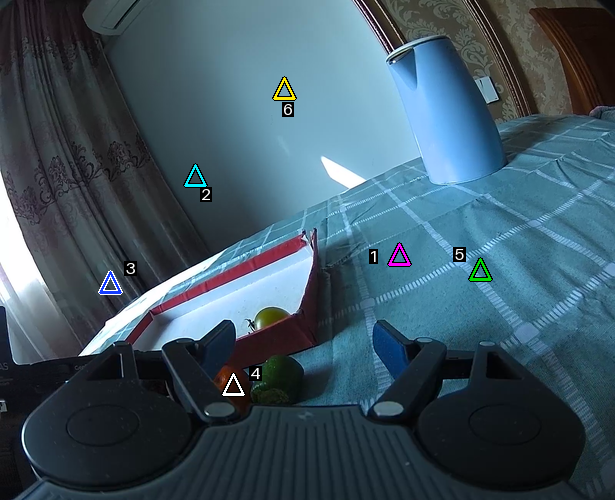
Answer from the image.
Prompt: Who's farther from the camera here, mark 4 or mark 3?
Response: mark 3

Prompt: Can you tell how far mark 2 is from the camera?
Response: around 1.287 m

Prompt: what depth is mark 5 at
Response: around 0.195 m

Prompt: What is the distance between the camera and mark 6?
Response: around 0.987 m

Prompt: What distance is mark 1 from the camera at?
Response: around 0.282 m

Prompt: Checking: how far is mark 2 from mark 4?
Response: around 1.298 m

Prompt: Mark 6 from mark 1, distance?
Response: around 0.980 m

